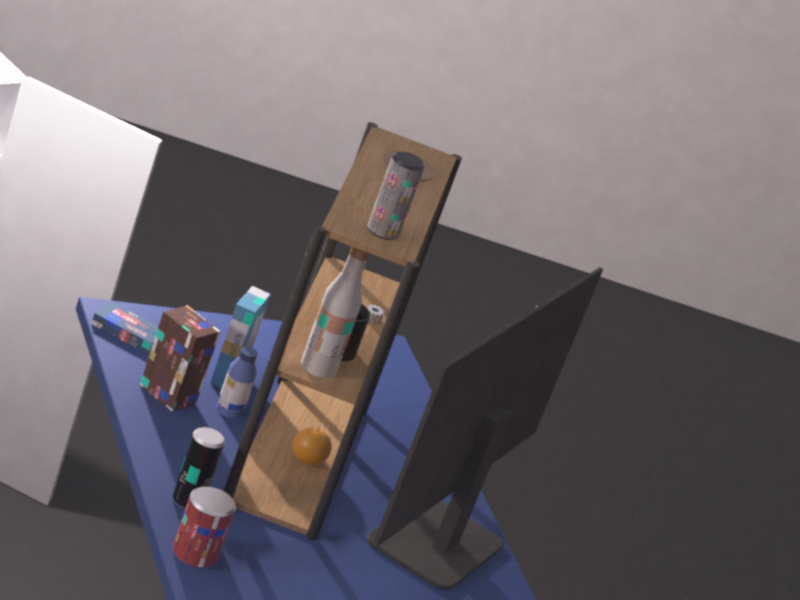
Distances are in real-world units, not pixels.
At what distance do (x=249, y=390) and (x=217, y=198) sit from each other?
103.83 inches

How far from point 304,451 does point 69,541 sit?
126.7 centimetres

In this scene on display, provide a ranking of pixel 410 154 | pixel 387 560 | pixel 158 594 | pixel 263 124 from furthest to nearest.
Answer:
1. pixel 263 124
2. pixel 158 594
3. pixel 387 560
4. pixel 410 154

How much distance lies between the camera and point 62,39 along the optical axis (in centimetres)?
697.2

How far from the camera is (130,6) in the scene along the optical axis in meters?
6.909

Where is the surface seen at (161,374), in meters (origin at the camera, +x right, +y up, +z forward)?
(-0.410, -0.128, 4.225)

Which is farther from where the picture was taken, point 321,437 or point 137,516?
point 137,516

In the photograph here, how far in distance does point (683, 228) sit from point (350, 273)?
11.028ft

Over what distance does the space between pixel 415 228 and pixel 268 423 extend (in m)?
0.562

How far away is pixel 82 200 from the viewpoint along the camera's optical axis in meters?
5.043

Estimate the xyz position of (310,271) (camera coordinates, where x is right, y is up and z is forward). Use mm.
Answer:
(-139, 44, 3819)

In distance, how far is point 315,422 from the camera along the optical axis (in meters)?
4.324

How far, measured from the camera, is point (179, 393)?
4.211 meters

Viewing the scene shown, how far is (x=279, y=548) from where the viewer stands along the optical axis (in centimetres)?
398.2

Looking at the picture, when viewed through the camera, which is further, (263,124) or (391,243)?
(263,124)

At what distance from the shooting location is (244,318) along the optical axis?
4271mm

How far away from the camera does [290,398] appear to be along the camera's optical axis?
4.366m

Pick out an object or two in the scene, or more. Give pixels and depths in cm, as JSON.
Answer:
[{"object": "box", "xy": [241, 331], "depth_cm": 428.3}, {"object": "can", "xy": [204, 527], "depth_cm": 382.3}]
